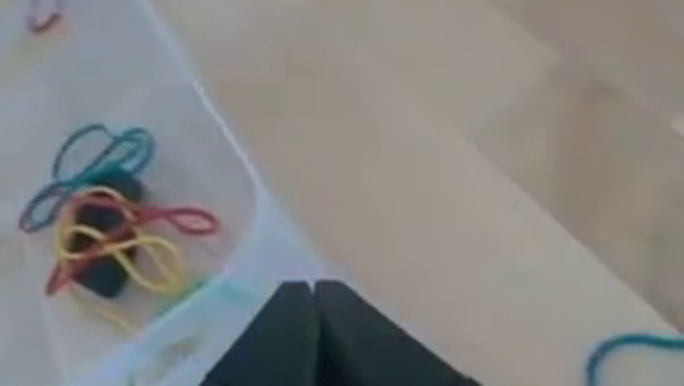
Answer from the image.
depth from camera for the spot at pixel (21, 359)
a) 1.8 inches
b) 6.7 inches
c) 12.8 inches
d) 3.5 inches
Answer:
c
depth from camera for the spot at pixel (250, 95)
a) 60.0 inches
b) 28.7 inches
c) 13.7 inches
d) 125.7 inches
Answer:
c
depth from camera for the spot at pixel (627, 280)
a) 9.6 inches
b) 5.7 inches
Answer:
a
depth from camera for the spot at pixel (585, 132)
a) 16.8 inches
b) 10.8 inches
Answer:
b
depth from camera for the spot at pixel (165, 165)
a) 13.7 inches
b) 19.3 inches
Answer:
a
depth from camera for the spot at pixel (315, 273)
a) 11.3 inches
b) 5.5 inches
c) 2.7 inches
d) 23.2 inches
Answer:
a
